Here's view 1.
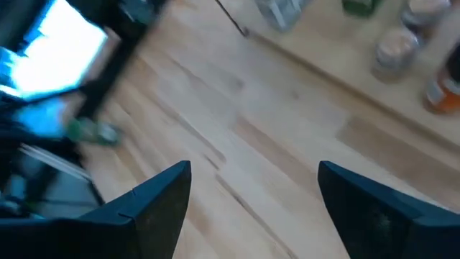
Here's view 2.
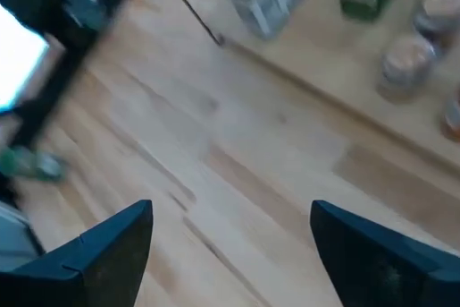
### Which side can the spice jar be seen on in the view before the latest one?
right

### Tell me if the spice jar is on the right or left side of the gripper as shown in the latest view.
right

